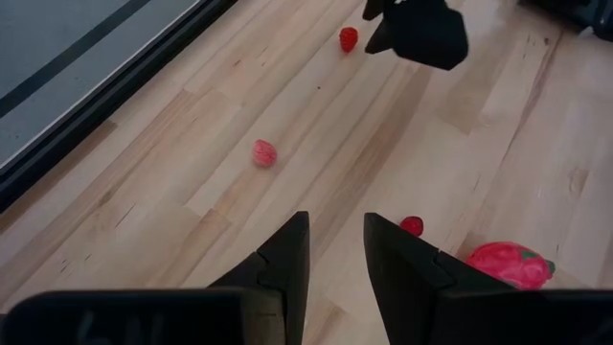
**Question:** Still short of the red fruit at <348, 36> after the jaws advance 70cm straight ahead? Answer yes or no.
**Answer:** no

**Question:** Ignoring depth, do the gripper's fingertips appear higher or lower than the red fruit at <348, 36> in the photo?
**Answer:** The gripper's fingertips are lower in the photo.

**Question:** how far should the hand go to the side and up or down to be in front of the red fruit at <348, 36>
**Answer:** To point right at the red fruit at <348, 36>, I need to shift 3.8cm to the right and 8.6cm up.

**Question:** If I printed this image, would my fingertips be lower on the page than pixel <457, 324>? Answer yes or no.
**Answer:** No.

